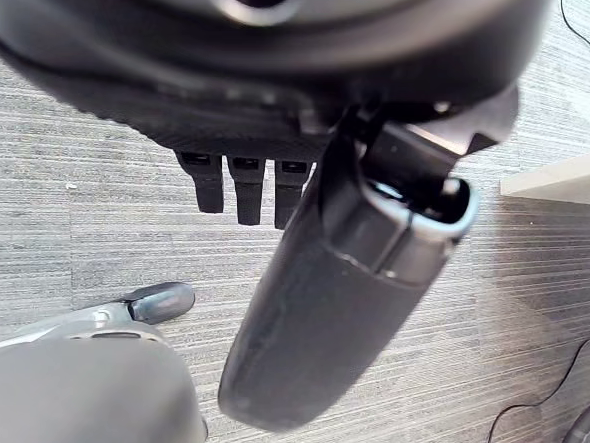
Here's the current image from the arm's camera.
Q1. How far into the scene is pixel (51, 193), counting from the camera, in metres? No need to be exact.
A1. Its depth is about 0.55 metres.

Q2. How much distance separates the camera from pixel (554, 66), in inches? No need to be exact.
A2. Estimated at 42 inches.

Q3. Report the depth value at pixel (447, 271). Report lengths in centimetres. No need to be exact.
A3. Looks like 77 centimetres.

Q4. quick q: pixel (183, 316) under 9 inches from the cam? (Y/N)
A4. N

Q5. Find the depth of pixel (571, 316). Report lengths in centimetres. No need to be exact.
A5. It's 90 centimetres away.

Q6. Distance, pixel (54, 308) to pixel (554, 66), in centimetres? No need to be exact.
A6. approx 161 centimetres

